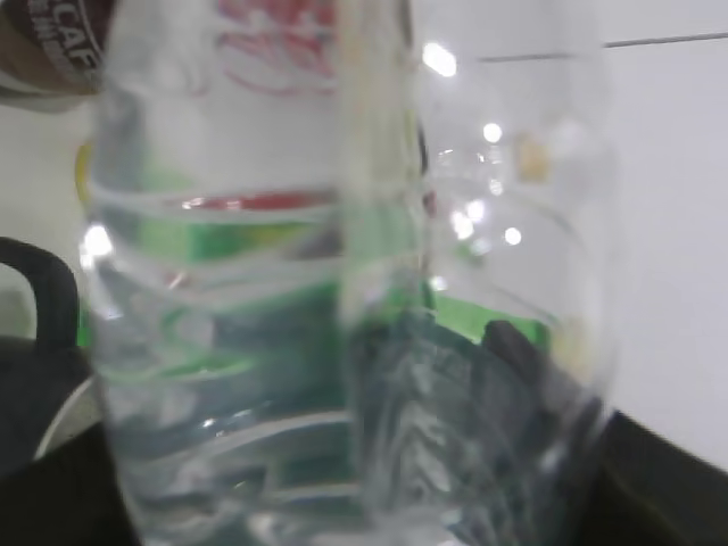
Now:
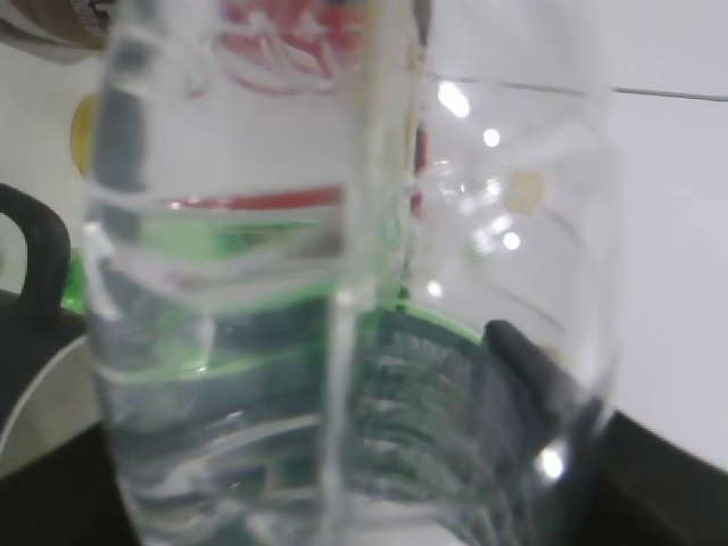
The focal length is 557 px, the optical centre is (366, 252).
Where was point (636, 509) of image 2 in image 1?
on the gripper
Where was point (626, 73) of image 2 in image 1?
[616, 26]
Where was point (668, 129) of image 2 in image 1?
[669, 75]
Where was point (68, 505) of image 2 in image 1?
on the gripper
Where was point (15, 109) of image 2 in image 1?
[16, 163]
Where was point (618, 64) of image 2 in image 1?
[607, 18]
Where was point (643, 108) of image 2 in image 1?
[640, 59]
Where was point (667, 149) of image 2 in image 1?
[671, 96]
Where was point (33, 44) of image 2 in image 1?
[24, 99]
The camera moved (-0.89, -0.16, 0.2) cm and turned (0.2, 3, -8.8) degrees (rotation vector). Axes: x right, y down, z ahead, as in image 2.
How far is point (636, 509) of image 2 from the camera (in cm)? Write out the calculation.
Match in image 1: it moves with the camera, so can't triangulate
Depth ≈ 6.0 cm
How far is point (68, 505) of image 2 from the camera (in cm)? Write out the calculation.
Match in image 1: it moves with the camera, so can't triangulate
Depth ≈ 6.2 cm
